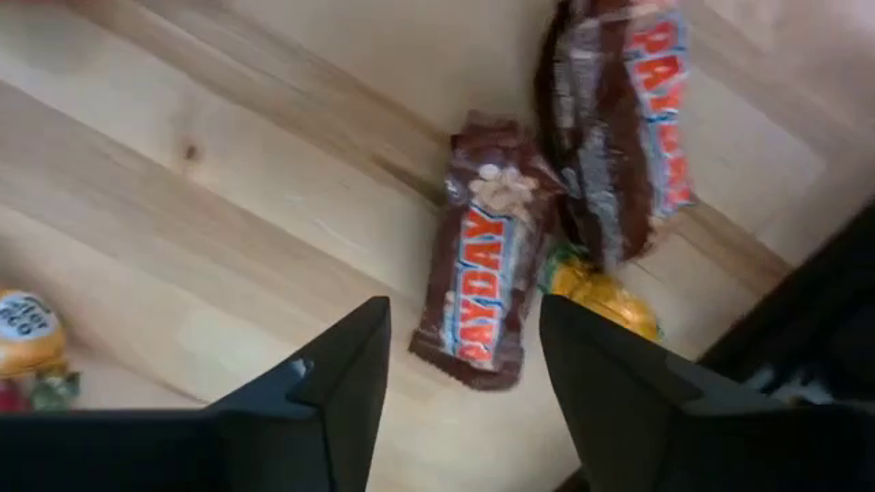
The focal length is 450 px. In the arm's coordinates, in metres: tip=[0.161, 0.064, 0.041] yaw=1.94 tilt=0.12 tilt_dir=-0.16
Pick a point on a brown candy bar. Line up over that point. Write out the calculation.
Brown candy bar: at (502, 183)
Spot straight below the gripper: (477, 264)
Gap right in the image ≈ 0.006 m
Gap up in the image ≈ 0.023 m
Image right, in the arm's axes = (cos(yaw), sin(yaw)) = (cos(1.94), sin(1.94)) = (-0.361, 0.933)
Image up, in the arm's axes = (-sin(yaw), cos(yaw)) = (-0.933, -0.361)
Move = gap right × image right + gap up × image up = 0.006 × (-0.361, 0.933) + 0.023 × (-0.933, -0.361) = (-0.024, -0.003) m
Goal = tip + move = (0.161, 0.064) + (-0.024, -0.003) = (0.137, 0.061) m
Length of the move = √((-0.024)² + (-0.003)²) = 0.024 m
Already lined up (within 0.02 m)? 0.024 ≥ 0.02, so no
